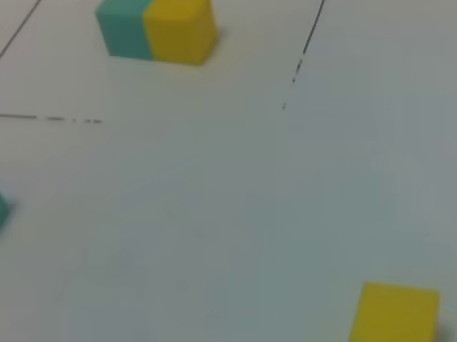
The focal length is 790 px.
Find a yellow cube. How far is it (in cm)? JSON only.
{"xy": [396, 321], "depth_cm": 39.1}
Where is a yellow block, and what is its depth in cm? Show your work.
Pixel: (178, 21)
Endpoints: (144, 23), (216, 29)
Span in pixels = √((216 - 144)² + (29 - 23)²) = 72 px
True span ≈ 5.4 cm
Depth = focal length × true span / span in pixels = 790 × 5.4 / 72 = 59.2 cm
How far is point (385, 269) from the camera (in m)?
0.460
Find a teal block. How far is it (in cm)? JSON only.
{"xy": [120, 11], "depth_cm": 58.1}
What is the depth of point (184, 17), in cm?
56.7
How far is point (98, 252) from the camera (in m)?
0.491
